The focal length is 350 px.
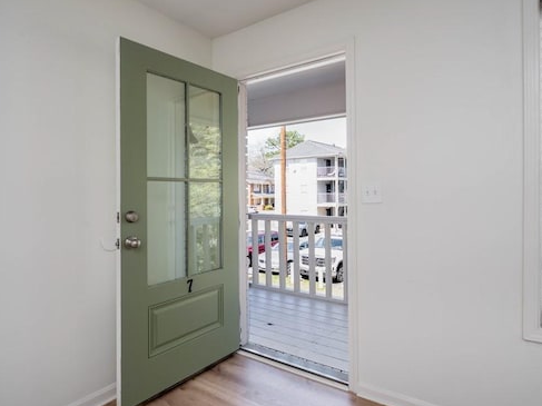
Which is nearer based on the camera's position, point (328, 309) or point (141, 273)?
point (141, 273)

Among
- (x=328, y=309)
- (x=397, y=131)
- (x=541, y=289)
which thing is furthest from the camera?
(x=328, y=309)

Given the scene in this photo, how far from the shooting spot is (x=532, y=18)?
151 centimetres

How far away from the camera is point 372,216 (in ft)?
6.56

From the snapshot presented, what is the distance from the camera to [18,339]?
174cm

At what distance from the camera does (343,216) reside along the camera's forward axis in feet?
12.2

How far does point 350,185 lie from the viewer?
6.76ft

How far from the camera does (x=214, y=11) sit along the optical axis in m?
2.29

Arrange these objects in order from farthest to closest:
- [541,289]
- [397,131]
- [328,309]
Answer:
1. [328,309]
2. [397,131]
3. [541,289]

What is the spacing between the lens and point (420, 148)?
183 cm

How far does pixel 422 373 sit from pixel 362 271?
0.60m

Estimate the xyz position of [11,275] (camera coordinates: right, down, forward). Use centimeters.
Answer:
(-124, 35, 171)

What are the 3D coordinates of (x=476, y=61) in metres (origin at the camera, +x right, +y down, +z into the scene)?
(1.02, -0.70, 1.66)

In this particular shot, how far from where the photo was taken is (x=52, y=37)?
5.97 ft

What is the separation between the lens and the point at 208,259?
243 centimetres

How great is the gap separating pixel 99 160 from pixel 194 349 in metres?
1.32

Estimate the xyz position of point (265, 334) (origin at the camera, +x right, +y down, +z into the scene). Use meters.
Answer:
(-0.04, 1.12, 2.99)

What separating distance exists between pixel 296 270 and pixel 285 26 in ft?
8.78

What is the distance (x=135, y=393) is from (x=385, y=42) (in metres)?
2.40

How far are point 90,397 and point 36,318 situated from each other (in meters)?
0.57

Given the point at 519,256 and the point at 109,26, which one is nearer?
the point at 519,256

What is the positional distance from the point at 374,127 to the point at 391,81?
0.87 ft

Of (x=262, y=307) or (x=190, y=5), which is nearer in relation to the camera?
(x=190, y=5)
